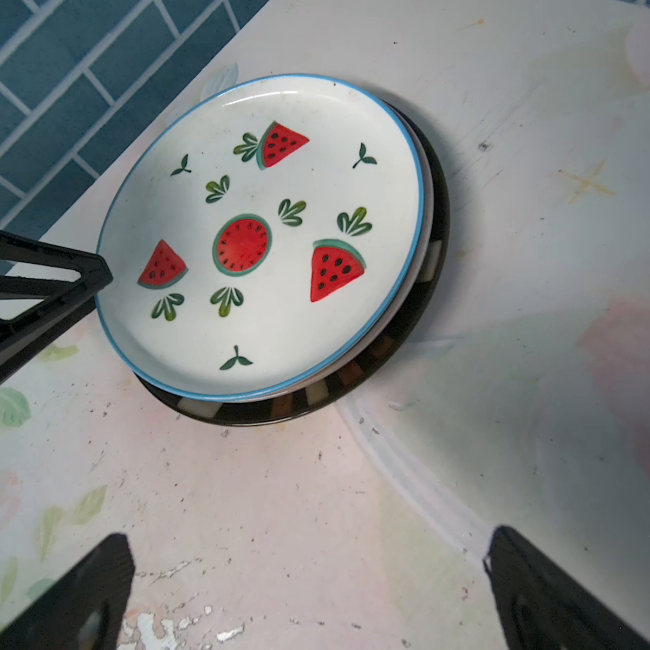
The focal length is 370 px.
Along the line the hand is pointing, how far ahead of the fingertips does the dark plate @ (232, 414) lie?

101 mm

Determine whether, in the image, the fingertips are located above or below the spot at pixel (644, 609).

Above

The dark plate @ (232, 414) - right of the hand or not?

No

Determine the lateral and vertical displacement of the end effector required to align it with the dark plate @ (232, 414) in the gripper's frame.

Left: 38 mm / down: 37 mm

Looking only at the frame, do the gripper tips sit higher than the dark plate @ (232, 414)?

No

